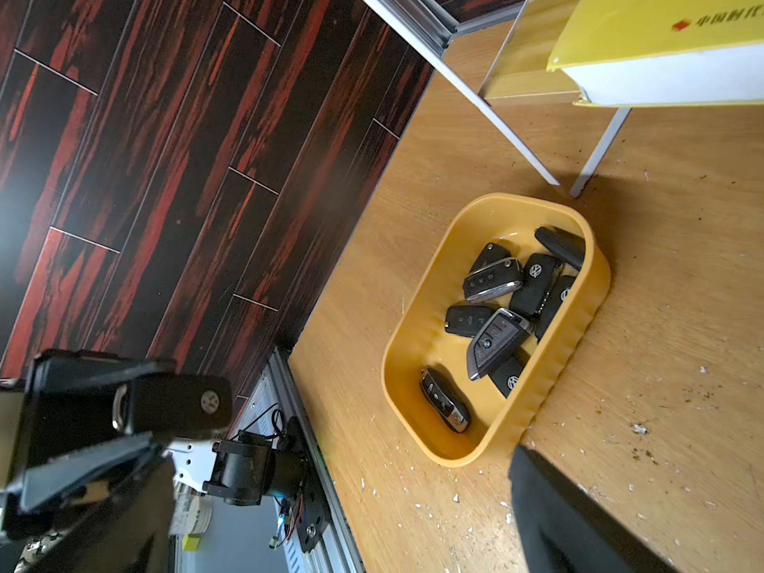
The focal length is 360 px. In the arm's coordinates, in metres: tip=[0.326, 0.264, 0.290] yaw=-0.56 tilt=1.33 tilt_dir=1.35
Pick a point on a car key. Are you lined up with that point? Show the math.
Car key: pixel (541, 264)
Where the gripper would land, going straight down: (691, 542)
Gap right in the image ~ -0.007 m
Gap up in the image ~ 0.211 m
Image right, in the arm's axes = (cos(yaw), sin(yaw)) = (cos(-0.56), sin(-0.56)) = (0.847, -0.531)
Image up, in the arm's axes = (-sin(yaw), cos(yaw)) = (0.531, 0.847)
Move = gap right * image right + gap up * image up = -0.007 * (0.847, -0.531) + 0.211 * (0.531, 0.847) = (0.106, 0.182) m
Goal = tip + move = (0.326, 0.264) + (0.106, 0.182) = (0.432, 0.446) m
Distance to move = sqrt(0.106**2 + 0.182**2) = 0.211 m
Lined up (within 0.02 m)? 0.211 >= 0.02, so no
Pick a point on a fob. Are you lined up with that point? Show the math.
Fob: pixel (439, 390)
Where the gripper would land, going straight down: (691, 542)
Gap right in the image ~ -0.155 m
Gap up in the image ~ 0.139 m
Image right, in the arm's axes = (cos(yaw), sin(yaw)) = (cos(-0.56), sin(-0.56)) = (0.847, -0.531)
Image up, in the arm's axes = (-sin(yaw), cos(yaw)) = (0.531, 0.847)
Move = gap right * image right + gap up * image up = -0.155 * (0.847, -0.531) + 0.139 * (0.531, 0.847) = (-0.057, 0.200) m
Goal = tip + move = (0.326, 0.264) + (-0.057, 0.200) = (0.269, 0.464) m
Distance to move = sqrt((-0.057)**2 + 0.200**2) = 0.208 m
Lined up (within 0.02 m)? 0.208 >= 0.02, so no
